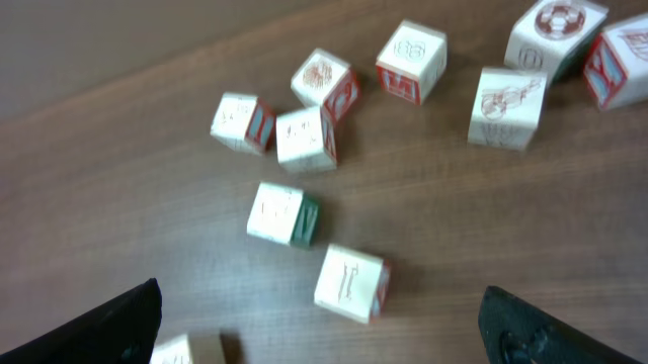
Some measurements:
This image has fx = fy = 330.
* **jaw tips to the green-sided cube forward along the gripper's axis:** 9.3 cm
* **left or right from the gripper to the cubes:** right
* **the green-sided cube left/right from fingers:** 2.3 cm to the left
